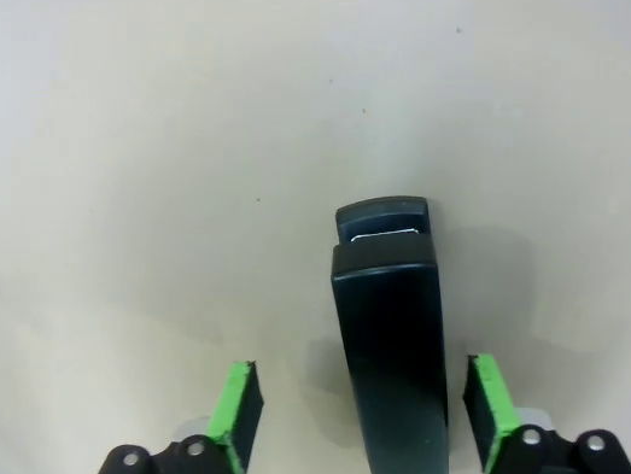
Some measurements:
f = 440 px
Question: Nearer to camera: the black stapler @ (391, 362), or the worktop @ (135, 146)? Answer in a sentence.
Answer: Between the black stapler @ (391, 362) and the worktop @ (135, 146), the one closer to the camera is the black stapler.

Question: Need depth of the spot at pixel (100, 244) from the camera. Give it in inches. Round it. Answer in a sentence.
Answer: The spot at pixel (100, 244) lies at roughly 7 inches from the camera.

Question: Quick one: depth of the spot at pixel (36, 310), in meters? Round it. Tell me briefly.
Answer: The spot at pixel (36, 310) sits 0.20 meters from the camera.

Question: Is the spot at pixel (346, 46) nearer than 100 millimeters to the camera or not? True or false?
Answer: False.

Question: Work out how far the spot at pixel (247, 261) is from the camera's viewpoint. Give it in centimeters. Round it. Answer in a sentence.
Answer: The spot at pixel (247, 261) lies at roughly 17 centimeters from the camera.

